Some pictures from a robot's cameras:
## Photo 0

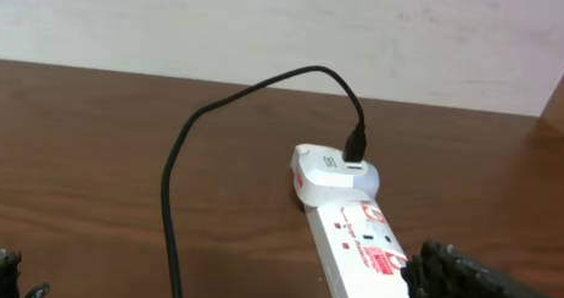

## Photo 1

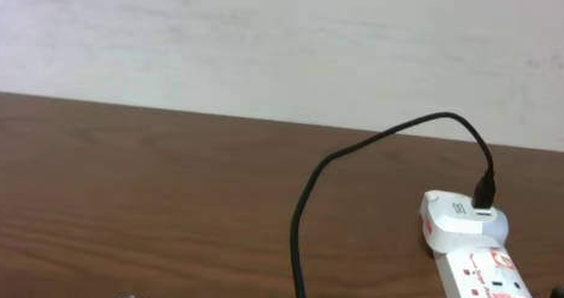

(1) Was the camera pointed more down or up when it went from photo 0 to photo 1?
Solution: Up
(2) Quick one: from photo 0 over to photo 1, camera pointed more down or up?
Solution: Up
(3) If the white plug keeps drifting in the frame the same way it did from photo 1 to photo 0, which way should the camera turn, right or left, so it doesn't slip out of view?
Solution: Left
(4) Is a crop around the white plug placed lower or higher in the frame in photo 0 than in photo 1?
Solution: Higher
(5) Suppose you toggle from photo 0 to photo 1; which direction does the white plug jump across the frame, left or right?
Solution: Right
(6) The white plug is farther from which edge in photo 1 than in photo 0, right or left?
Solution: Left
